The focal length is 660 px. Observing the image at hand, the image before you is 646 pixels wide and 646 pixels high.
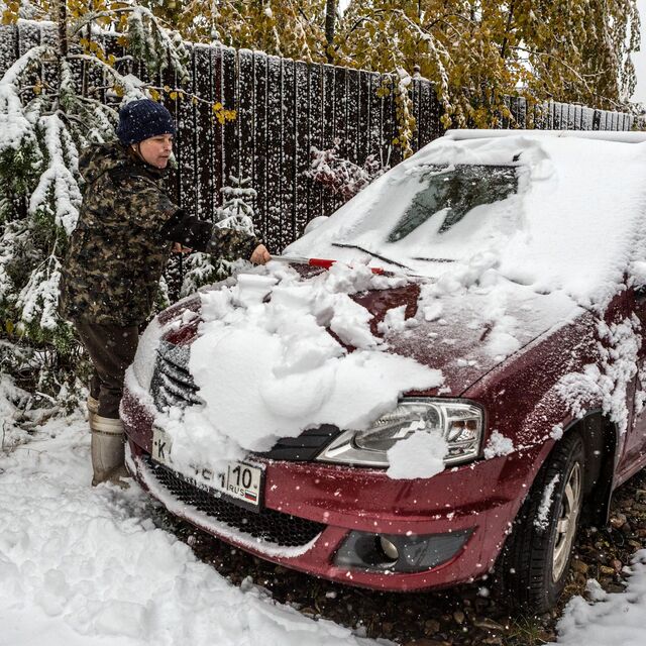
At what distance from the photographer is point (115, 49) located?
14.9 feet

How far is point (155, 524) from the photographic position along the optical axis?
2820 mm

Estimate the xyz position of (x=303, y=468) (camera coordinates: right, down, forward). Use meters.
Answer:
(-0.06, 0.45, 2.05)

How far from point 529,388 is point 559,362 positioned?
0.20m

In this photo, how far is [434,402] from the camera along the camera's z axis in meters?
2.03

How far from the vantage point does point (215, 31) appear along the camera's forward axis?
20.1 feet

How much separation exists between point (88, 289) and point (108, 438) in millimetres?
709

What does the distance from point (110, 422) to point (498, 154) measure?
92.5 inches

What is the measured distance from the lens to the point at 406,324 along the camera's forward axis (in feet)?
7.66

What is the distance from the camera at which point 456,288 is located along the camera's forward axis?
2572 millimetres

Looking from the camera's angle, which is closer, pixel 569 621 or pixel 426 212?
pixel 569 621

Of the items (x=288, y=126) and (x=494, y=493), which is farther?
(x=288, y=126)

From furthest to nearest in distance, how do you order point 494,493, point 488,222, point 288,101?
point 288,101 → point 488,222 → point 494,493

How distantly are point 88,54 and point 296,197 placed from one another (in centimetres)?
217

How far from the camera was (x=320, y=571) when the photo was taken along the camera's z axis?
2090 millimetres

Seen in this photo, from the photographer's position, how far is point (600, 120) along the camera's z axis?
10641mm

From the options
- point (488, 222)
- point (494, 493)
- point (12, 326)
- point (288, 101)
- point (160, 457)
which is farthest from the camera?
point (288, 101)

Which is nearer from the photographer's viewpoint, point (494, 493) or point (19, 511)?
point (494, 493)

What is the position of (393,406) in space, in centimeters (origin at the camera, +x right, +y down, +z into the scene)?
(21, 25, 202)

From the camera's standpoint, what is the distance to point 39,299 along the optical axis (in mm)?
3605

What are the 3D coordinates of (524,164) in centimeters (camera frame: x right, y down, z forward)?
(100, -79, 328)

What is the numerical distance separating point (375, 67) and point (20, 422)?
545 centimetres

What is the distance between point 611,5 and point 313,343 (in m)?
10.7
